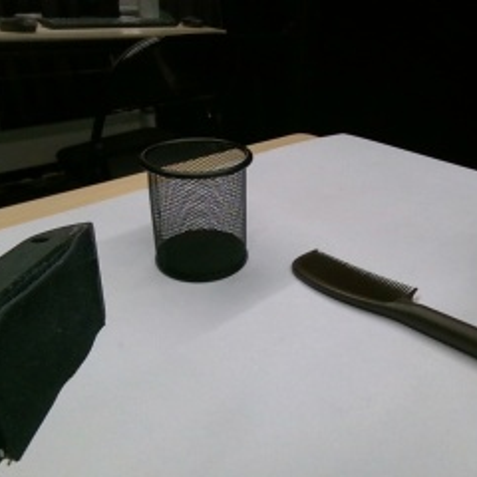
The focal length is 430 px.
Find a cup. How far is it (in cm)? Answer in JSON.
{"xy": [195, 209], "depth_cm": 33.1}
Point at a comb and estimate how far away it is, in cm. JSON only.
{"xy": [418, 317], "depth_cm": 31.9}
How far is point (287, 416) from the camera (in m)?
0.253
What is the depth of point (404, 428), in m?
0.250
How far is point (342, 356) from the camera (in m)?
0.296
